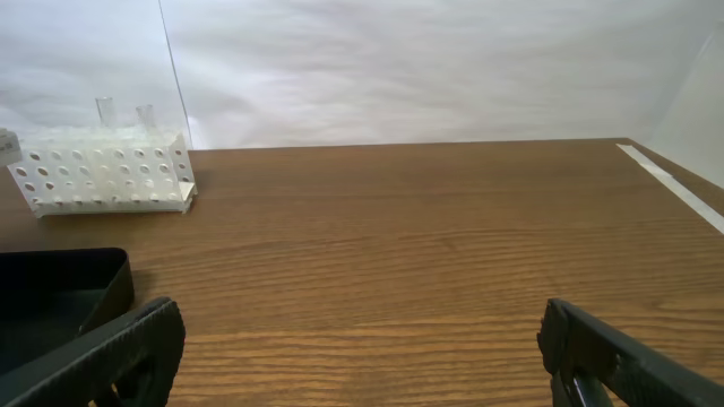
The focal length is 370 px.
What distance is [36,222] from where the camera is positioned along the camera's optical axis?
43.2 centimetres

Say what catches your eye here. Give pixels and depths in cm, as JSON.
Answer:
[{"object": "pale strip", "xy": [669, 182], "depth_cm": 53.9}, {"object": "plain white backdrop", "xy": [429, 68], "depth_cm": 57.8}, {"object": "white perforated rack", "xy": [108, 170], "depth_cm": 41.9}]

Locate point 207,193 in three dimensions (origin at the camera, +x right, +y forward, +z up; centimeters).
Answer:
(-20.7, 49.3, 1.8)

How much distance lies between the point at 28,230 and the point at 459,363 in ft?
1.595

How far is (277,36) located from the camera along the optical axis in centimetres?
53.3

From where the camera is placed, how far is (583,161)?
0.596 metres

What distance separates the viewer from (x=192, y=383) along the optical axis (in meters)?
0.264

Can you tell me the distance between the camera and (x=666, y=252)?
40.0cm

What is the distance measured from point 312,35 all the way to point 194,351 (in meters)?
0.445

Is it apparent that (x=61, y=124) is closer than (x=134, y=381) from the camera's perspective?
No

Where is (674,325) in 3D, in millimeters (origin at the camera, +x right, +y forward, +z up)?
(269, 315, -101)

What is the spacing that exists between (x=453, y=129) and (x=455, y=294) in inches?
14.78

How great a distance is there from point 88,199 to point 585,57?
74.2 cm

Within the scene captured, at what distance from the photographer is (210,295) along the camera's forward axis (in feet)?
1.105

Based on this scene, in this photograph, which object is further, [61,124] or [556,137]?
[556,137]

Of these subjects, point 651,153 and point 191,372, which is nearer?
point 191,372

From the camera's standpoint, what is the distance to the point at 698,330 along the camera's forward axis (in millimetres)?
311

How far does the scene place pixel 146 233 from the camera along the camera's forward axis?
416 millimetres
